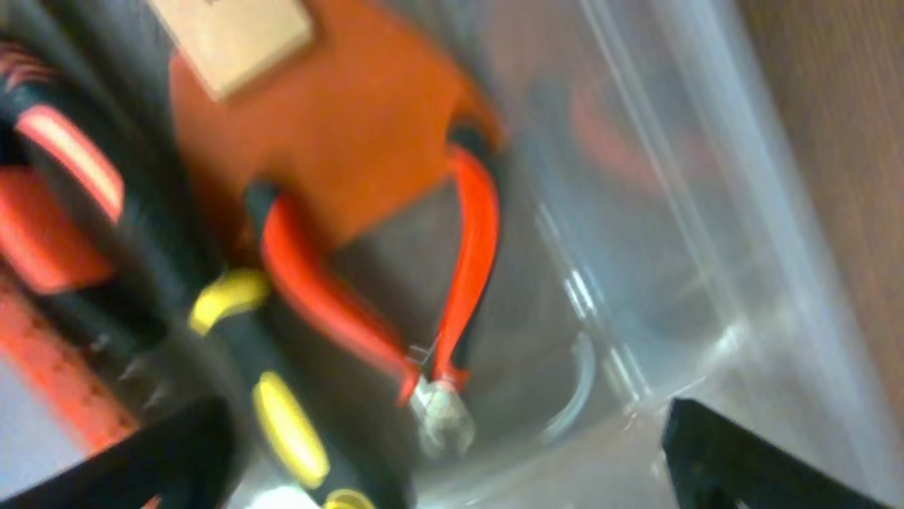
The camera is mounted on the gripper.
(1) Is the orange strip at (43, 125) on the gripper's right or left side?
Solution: left
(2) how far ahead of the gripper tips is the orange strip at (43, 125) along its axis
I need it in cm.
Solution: about 4.9 centimetres
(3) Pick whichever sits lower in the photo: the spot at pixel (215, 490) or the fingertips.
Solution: the spot at pixel (215, 490)
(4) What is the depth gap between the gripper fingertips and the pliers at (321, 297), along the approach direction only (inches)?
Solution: about 2.1 inches
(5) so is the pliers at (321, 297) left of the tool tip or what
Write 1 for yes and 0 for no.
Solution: 1
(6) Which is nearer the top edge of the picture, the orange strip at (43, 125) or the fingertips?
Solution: the orange strip at (43, 125)
